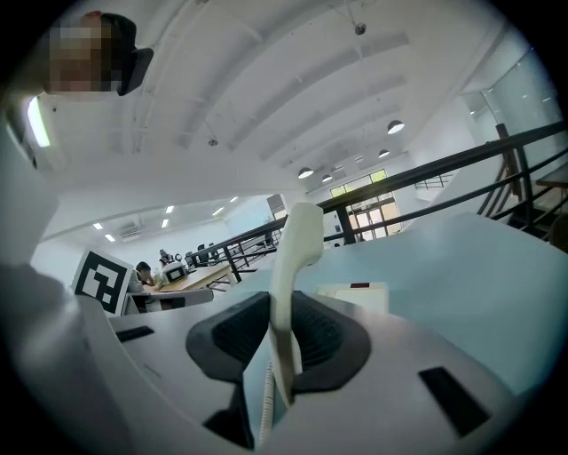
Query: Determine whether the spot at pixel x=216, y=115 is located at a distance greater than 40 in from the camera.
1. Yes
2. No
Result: 1
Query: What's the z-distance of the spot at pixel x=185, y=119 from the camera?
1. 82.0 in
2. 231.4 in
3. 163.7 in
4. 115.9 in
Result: 1
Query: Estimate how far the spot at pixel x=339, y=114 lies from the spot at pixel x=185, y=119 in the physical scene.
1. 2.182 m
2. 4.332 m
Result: 2
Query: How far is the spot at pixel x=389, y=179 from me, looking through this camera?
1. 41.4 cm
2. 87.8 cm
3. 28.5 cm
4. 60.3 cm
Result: 4
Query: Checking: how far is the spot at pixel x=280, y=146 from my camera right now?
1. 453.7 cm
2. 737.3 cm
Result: 1
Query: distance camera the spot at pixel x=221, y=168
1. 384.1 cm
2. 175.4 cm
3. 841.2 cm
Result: 1
